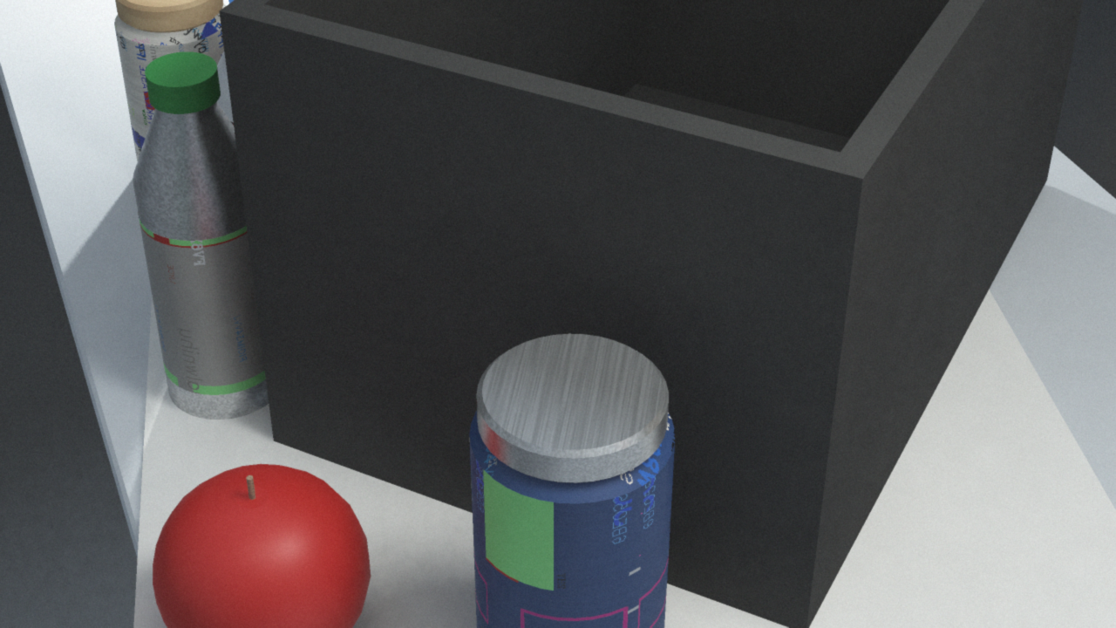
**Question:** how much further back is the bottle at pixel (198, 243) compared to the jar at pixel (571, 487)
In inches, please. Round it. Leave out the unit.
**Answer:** 6

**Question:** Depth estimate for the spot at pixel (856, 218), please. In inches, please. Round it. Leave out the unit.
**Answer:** 24

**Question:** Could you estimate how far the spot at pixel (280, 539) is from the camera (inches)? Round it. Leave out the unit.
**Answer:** 26

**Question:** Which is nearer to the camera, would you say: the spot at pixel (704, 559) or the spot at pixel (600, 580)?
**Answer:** spot at pixel (600, 580)

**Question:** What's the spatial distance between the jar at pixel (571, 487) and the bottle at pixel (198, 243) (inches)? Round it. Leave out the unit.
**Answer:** 10

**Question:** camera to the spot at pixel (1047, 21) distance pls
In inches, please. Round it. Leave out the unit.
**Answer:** 33

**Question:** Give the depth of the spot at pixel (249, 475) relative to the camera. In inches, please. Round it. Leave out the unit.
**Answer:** 26

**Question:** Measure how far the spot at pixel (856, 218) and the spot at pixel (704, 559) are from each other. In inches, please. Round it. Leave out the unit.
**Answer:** 7

